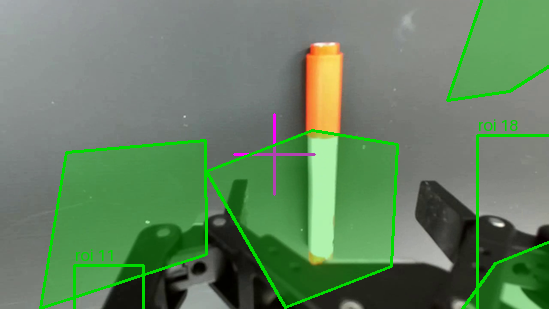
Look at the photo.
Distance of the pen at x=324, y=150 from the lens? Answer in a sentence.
Looking through the camera, the pen at x=324, y=150 is about 17.6 centimeters away.
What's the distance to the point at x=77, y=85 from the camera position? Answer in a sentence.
From the lens, the point at x=77, y=85 is about 16.5 centimeters away.
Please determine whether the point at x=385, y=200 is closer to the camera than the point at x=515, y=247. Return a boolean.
False
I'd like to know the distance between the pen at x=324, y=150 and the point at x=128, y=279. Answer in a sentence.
Measured point to point, the pen at x=324, y=150 and the point at x=128, y=279 are 11.8 centimeters apart.
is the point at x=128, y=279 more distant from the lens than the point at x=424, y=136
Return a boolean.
False
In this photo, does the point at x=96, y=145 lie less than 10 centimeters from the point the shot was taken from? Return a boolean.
False
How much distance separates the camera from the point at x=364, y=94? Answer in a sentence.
From where the picture was taken, the point at x=364, y=94 is about 18.2 centimeters away.
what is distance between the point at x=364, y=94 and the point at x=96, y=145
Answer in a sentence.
The point at x=364, y=94 and the point at x=96, y=145 are 15.6 centimeters apart.
